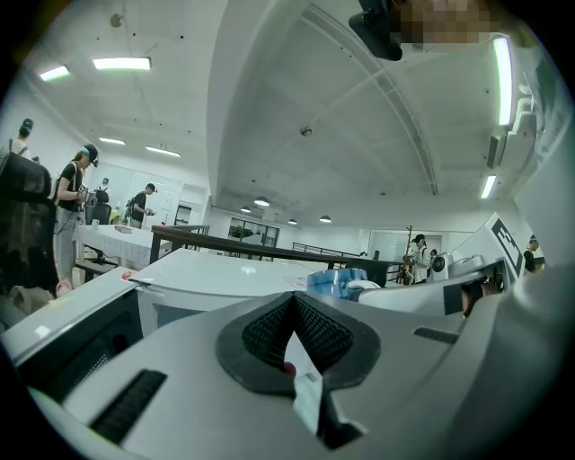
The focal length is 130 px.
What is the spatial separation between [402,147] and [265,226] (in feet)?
17.881

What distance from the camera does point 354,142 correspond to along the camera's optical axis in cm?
243.3

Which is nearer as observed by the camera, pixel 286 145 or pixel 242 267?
pixel 242 267

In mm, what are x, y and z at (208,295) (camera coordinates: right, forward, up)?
(-106, 154, -89)

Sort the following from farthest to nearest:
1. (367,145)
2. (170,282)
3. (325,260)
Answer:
(367,145), (325,260), (170,282)

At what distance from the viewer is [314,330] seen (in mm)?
76

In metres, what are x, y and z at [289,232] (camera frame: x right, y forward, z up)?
(0.046, 6.281, -0.206)

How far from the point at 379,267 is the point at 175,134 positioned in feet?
15.977

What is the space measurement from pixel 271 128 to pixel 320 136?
3.237 feet

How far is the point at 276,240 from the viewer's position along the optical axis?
20.039ft

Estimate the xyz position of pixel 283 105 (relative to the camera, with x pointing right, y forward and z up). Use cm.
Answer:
(-8.9, 182.9, 206.2)

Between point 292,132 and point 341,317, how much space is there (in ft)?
10.010

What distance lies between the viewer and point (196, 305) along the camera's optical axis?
146 mm

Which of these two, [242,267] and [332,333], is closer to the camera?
[332,333]

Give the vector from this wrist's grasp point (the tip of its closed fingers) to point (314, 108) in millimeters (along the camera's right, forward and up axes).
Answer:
(412, 1702, 2049)

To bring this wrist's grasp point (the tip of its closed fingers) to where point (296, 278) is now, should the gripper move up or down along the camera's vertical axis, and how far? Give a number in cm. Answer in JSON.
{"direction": "down", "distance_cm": 7.1}

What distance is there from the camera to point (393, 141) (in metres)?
2.098

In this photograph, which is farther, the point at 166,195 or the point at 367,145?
the point at 166,195

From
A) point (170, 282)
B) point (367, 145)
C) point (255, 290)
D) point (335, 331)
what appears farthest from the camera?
point (367, 145)

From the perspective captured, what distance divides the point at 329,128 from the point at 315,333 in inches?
117.60

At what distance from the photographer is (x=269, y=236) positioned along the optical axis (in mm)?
6027

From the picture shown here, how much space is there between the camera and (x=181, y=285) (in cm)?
14.6

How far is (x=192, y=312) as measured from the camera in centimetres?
14.4

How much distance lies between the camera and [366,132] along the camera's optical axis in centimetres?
211.1

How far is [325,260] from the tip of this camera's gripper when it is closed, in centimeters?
134.0

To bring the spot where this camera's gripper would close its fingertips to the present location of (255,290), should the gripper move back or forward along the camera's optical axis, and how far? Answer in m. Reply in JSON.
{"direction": "forward", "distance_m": 0.090}

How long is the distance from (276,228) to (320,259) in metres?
4.921
